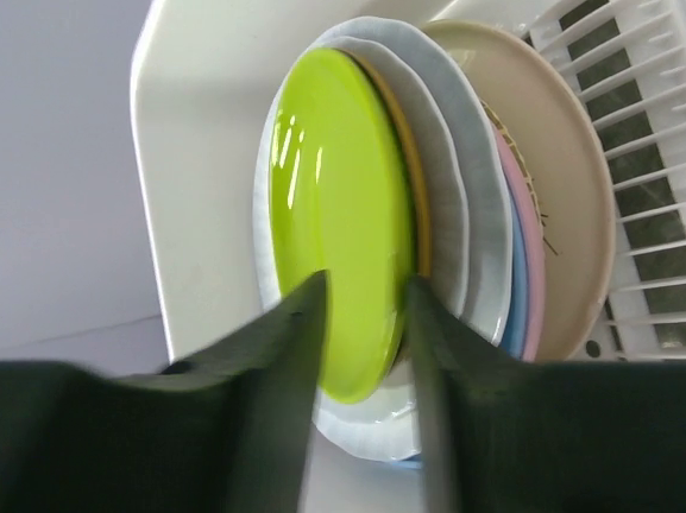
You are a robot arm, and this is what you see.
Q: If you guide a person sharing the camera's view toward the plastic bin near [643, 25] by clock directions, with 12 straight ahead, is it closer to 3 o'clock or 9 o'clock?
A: 3 o'clock
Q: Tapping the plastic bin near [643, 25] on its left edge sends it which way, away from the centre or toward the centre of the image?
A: away from the centre
